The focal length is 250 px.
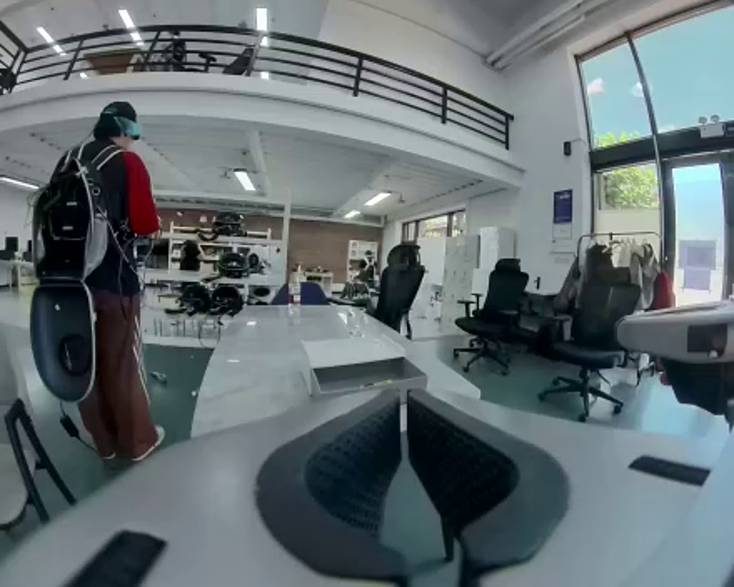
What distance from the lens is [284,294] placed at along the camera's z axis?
1.85m

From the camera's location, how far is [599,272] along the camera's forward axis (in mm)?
1789

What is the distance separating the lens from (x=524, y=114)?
117.25 inches

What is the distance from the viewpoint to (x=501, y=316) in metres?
2.47

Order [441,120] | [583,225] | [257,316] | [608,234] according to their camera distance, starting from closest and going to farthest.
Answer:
[257,316] → [608,234] → [583,225] → [441,120]

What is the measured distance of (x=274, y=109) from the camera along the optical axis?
2.17 metres

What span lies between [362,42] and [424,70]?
95.3cm

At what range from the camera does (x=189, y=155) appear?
3.39m

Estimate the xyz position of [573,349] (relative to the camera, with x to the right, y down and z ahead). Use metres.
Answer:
(1.480, 0.444, 1.476)

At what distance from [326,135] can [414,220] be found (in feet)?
11.87

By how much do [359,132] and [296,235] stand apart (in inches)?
132.92

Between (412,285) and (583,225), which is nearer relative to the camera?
(412,285)

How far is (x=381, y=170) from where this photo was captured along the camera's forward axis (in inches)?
149.70

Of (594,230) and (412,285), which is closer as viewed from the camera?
(412,285)

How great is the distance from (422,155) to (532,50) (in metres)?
2.83

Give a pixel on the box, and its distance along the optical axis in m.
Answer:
(362,376), 0.639 m

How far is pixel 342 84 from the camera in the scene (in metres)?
2.48

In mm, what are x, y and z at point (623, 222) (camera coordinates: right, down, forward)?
(3128, -821, 2103)
